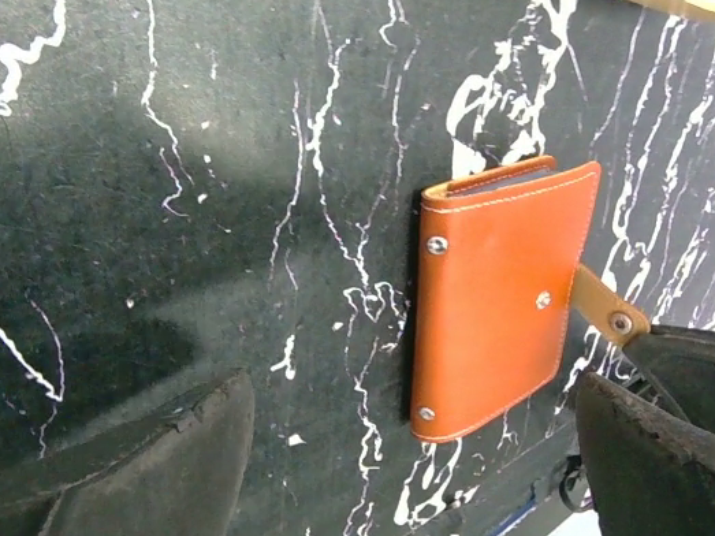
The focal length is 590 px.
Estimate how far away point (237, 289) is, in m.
0.156
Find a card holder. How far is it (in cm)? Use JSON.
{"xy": [506, 216], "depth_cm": 20.0}
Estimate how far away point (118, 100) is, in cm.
11.6
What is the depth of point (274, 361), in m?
0.177
